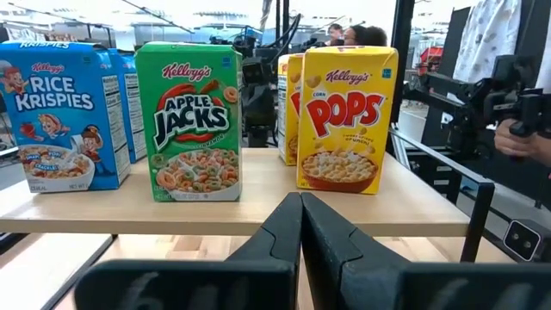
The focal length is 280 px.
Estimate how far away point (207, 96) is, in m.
0.21
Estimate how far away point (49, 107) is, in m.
0.22
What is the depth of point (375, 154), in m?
0.25
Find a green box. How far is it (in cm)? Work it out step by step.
Position in the image: (188, 72)
Edges: (188, 44), (188, 200)
Size in the image = 200 - 44 = 156 px
Real size ~ 12.5 cm
Depth = focal length * real size / size in the image = 280 * 12.5 / 156 = 22.4 cm
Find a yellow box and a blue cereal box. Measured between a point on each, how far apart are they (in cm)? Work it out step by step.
Yellow box: at (349, 72), depth ~ 22.4 cm
Blue cereal box: at (58, 76), depth ~ 21.8 cm
Offset in the image plane ~ 23.1 cm
Depth offset = 22.4 - 21.8 = 0.6 cm
Distance = sqrt(offset in the image plane**2 + depth offset**2) = sqrt(23.1**2 + 0.6**2) = 23.1 cm
